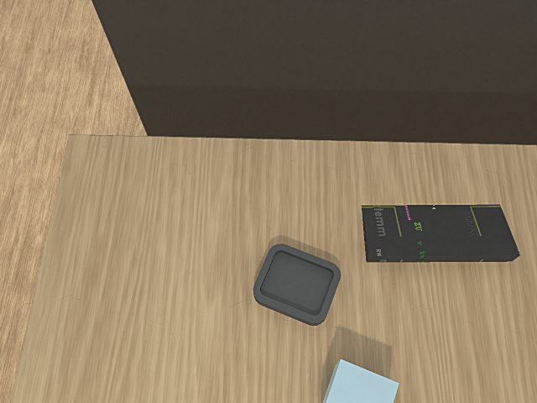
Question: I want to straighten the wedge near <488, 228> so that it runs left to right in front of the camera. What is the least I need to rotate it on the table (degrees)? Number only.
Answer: 0

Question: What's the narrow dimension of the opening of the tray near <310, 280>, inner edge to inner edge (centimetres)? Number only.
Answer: 5.3

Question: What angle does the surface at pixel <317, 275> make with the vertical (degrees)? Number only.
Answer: 90

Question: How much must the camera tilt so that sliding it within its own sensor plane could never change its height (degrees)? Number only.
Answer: 24

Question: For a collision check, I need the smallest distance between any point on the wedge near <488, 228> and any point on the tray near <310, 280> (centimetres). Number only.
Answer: 3.4

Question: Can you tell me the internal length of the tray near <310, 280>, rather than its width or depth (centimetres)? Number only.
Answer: 6.6

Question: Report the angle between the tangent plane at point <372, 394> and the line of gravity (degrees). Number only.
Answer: 90

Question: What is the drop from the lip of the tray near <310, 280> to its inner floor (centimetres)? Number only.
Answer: 0.8

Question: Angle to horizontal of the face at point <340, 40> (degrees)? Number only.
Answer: 90

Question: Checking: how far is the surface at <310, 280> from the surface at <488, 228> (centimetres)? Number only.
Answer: 20.3

